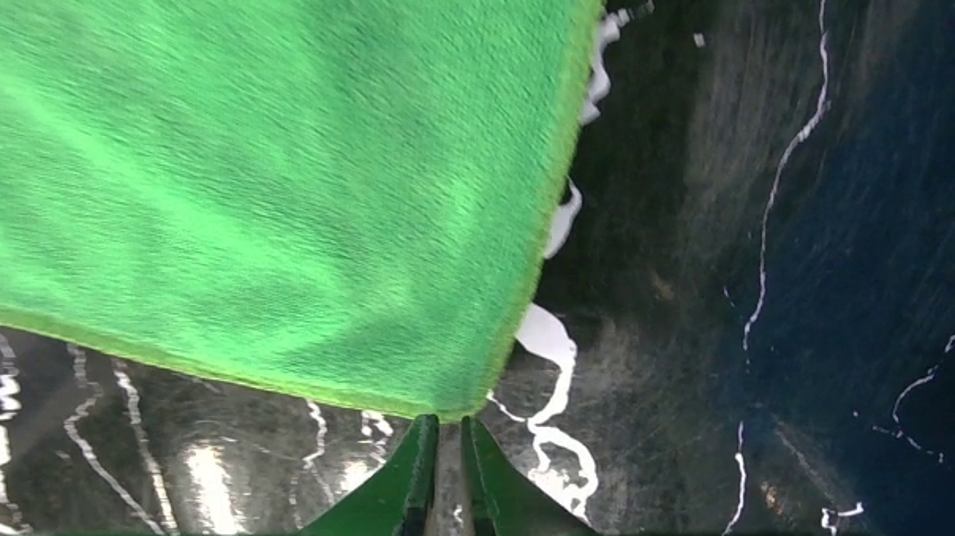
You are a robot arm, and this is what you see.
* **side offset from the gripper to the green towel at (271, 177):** 0.040 metres left
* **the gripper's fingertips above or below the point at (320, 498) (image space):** above
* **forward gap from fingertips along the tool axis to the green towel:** 0.039 metres
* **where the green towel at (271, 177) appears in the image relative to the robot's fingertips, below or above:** above
